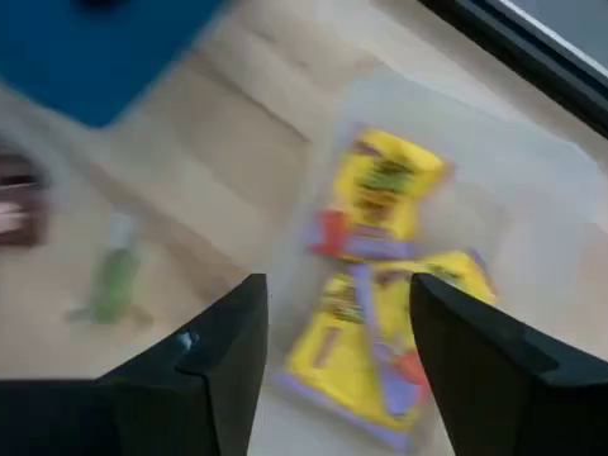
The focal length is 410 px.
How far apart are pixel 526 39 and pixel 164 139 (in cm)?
24.2

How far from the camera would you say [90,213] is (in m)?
0.260

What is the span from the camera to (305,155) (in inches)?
10.41

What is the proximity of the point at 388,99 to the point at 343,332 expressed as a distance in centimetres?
15.2

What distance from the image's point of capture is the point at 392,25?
0.280 m

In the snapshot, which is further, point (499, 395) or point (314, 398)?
point (314, 398)

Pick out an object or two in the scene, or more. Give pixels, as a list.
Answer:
- clear tray (541,190)

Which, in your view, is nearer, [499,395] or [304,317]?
[499,395]

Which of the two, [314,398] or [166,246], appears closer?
[314,398]

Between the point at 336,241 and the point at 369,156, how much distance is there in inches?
2.06

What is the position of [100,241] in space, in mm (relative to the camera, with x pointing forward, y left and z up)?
(257, 125, -8)

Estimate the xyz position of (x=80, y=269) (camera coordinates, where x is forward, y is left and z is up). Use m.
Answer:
(0.254, 0.136, -0.025)

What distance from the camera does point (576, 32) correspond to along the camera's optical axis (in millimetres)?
273

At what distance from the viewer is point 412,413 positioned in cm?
21.3

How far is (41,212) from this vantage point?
0.255m

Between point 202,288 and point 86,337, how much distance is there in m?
0.073

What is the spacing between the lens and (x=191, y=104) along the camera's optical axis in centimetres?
27.2

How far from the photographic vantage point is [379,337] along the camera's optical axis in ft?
0.709
